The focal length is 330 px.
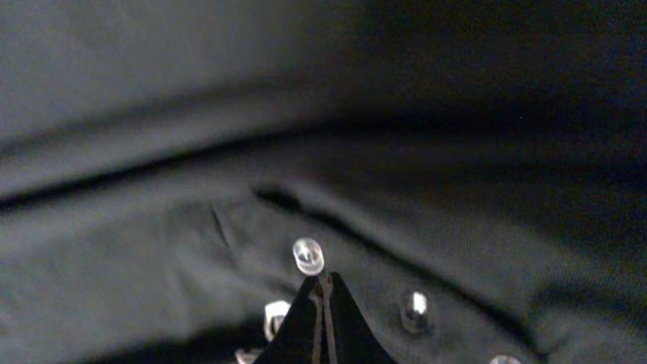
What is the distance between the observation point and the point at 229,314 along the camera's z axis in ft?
0.522

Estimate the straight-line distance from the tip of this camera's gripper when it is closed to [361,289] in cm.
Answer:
5.1

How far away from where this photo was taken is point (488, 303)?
0.133m

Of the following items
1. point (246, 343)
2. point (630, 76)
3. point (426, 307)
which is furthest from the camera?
point (246, 343)

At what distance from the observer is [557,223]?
0.400 ft

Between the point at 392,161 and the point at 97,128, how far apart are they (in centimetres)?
13.8

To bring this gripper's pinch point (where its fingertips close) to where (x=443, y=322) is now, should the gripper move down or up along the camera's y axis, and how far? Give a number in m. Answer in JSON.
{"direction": "down", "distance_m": 0.024}

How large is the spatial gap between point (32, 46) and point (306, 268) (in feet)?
0.543

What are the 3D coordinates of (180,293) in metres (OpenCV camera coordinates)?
(-0.070, 0.056, 0.163)

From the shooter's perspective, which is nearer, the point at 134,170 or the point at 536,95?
the point at 536,95

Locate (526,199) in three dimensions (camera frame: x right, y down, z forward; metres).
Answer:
(0.078, 0.007, 0.123)

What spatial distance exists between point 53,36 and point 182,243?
113 millimetres

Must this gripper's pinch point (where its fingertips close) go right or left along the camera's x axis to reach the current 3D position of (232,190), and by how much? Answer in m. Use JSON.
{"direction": "left", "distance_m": 0.039}

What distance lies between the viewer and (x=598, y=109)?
11.0 centimetres

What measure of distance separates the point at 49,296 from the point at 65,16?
0.490ft

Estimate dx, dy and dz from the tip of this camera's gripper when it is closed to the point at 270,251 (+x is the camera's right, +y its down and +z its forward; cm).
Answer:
(-2.2, -0.4, 5.0)

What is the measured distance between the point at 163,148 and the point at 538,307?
172mm

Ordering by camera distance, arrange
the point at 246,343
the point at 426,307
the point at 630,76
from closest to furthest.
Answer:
the point at 630,76 < the point at 426,307 < the point at 246,343

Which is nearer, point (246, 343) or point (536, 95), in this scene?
point (536, 95)

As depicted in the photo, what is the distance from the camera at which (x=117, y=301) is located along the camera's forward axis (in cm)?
17.3

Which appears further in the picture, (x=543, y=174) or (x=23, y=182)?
(x=23, y=182)

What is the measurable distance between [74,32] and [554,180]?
0.211 m

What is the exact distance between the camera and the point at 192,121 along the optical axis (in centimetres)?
14.3

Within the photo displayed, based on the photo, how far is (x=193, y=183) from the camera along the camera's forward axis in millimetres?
149

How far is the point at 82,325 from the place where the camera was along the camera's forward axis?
182 mm

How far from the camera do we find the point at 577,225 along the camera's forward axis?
12.0cm

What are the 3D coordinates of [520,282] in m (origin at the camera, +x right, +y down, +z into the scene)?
(0.079, 0.040, 0.129)
